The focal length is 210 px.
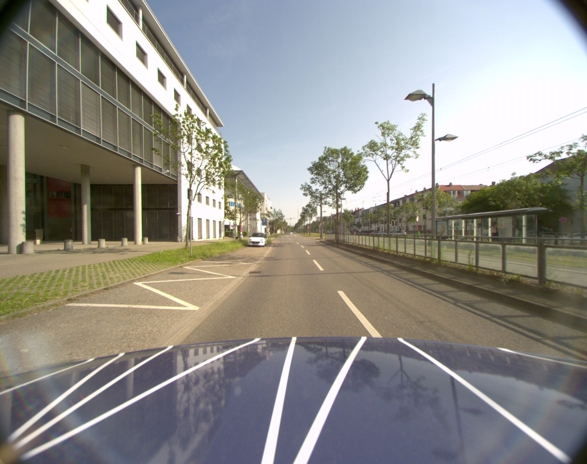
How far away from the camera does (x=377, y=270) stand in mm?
8445

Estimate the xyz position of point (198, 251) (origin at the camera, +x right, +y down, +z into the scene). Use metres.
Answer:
(-6.65, 1.17, 14.21)

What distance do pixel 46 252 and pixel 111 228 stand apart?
587 inches

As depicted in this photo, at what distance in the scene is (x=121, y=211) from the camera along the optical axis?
82.9 feet

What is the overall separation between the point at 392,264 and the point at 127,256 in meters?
13.6

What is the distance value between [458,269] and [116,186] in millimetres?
33466

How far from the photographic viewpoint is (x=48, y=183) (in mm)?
25124

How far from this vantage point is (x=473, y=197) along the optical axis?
39679 millimetres

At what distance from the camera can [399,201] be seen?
73.9 meters

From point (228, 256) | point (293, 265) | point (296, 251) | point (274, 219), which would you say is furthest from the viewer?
point (274, 219)

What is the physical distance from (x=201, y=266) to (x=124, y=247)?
10.4 metres

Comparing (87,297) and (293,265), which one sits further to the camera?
(293,265)

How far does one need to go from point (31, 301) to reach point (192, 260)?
20.2ft

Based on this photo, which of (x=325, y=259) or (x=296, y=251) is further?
(x=296, y=251)

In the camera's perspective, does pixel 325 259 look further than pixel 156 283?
Yes

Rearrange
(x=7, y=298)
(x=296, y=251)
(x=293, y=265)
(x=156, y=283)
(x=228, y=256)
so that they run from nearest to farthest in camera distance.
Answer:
(x=7, y=298)
(x=156, y=283)
(x=293, y=265)
(x=228, y=256)
(x=296, y=251)

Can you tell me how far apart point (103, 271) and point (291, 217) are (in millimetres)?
60219

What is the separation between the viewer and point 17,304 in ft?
14.0

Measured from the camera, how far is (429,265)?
24.3ft

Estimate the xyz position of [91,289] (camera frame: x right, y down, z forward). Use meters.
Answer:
(-5.42, 1.47, 5.49)

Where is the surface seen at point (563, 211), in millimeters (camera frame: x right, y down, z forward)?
(41856, -3526, 32094)

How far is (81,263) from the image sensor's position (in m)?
8.79

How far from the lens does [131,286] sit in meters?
6.17
